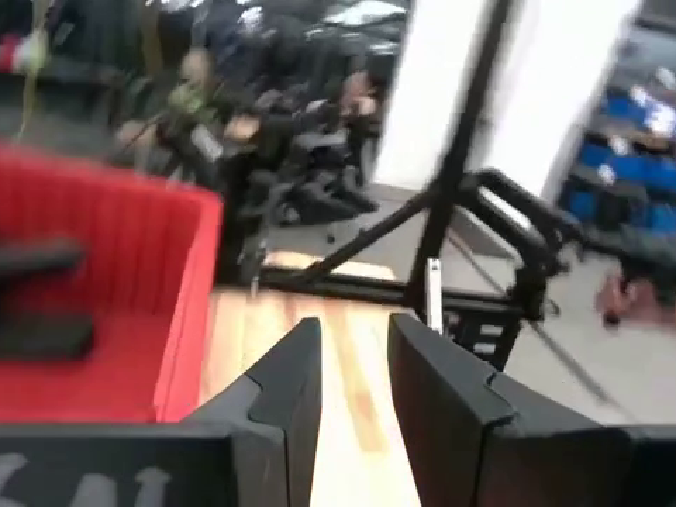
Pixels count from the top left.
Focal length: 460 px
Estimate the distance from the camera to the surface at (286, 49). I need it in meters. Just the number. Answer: 4.20
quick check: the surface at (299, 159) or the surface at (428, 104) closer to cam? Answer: surface at (299, 159)
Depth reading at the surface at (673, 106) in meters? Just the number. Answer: 4.72
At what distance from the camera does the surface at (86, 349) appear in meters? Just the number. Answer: 0.55
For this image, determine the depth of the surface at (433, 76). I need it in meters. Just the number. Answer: 4.70
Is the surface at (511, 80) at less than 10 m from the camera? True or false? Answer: True
